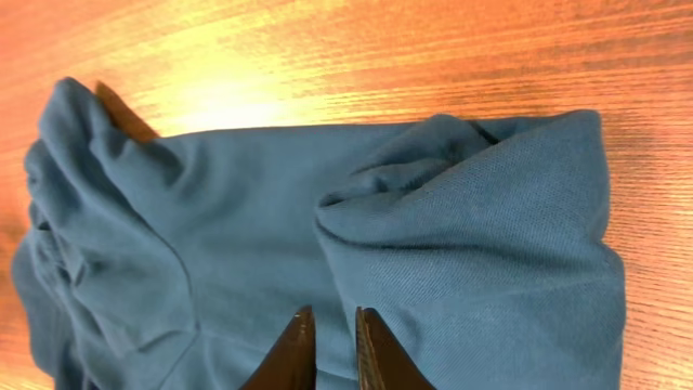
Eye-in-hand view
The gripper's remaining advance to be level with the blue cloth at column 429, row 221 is 7.4 centimetres.
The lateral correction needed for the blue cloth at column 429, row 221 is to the right.
